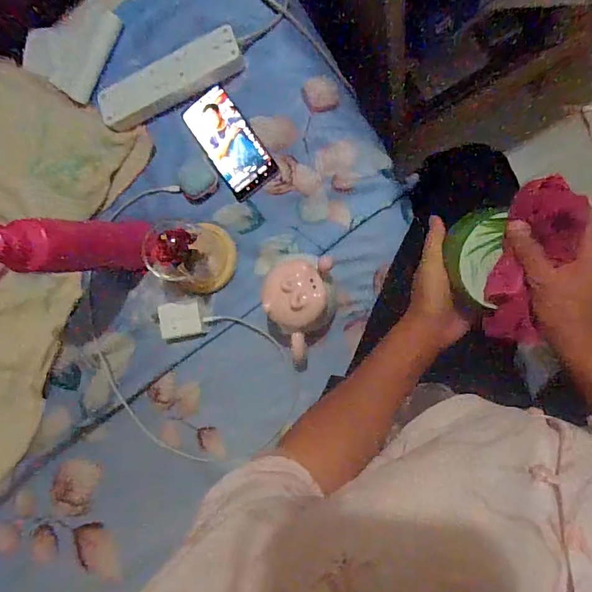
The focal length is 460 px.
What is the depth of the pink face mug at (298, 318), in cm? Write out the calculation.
Opposite edges: (298, 254), (298, 369)
Actual span parallel to the image plane ≈ 14.8 cm
Span in the image = 369 − 254 = 115 px
Depth = focal length × actual span / span in the image = 460 × 14.8 / 115 = 59.2 cm
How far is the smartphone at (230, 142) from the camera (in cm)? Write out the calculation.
Opposite edges: (198, 98), (261, 188)
Actual span parallel to the image plane ≈ 15.6 cm
Span in the image = √((261 − 198)² + (188 − 98)²) = 110 px
Depth = focal length × actual span / span in the image = 460 × 15.6 / 110 = 65.2 cm
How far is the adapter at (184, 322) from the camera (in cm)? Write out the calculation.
Opposite edges: (158, 323), (204, 315)
Actual span parallel to the image plane ≈ 6.7 cm
Span in the image = √((204 − 158)² + (323 − 315)²) = 47 px
Depth = focal length × actual span / span in the image = 460 × 6.7 / 47 = 65.6 cm
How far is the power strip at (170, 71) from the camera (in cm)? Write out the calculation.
Opposite edges: (101, 117), (237, 45)
Actual span parallel to the image plane ≈ 22.0 cm
Span in the image = √((237 − 101)² + (117 − 45)²) = 154 px
Depth = focal length × actual span / span in the image = 460 × 22.0 / 154 = 65.7 cm
